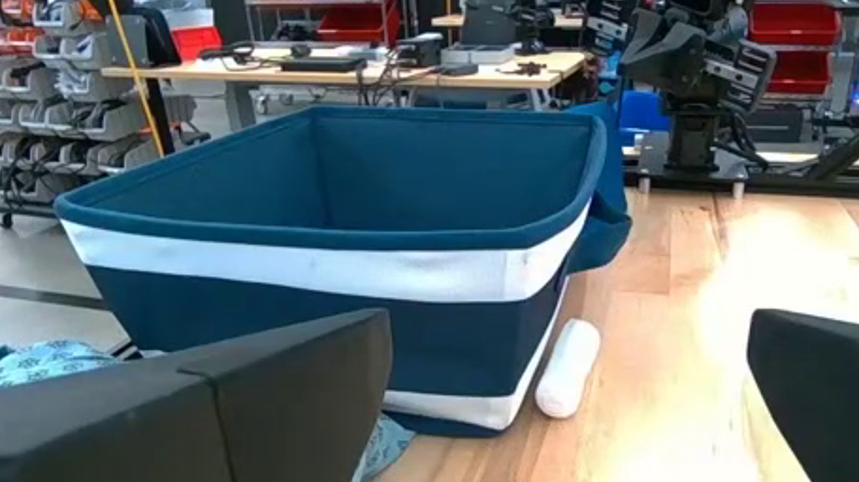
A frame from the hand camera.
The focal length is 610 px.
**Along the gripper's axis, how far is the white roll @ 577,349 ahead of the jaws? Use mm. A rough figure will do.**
Along the tool axis, the white roll @ 577,349 sits beyond the tool tip by 245 millimetres.

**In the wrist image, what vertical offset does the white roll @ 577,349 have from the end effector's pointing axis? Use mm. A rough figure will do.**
For the arm to point straight at the white roll @ 577,349, its up/down shift in the gripper's own frame is 146 millimetres down.

